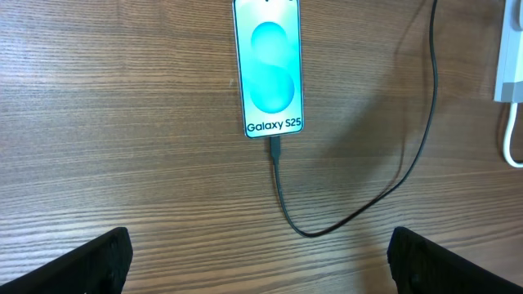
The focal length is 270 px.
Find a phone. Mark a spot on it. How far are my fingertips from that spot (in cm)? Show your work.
Where the fingertips would meet: pixel (259, 241), depth ≈ 9.5 cm
Phone: pixel (265, 17), depth ≈ 27.1 cm
Forward = object depth − fingertip depth = 27.1 − 9.5 = 17.6 cm
Right of the fingertips ≈ 0.5 cm
Down from the fingertips ≈ -16.8 cm
Distance = √(forward² + right² + down²) = √(17.6² + 0.5² + (-16.8)²) = 24.3 cm
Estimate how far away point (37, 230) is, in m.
0.26
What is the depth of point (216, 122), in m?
0.29
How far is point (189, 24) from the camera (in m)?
0.26
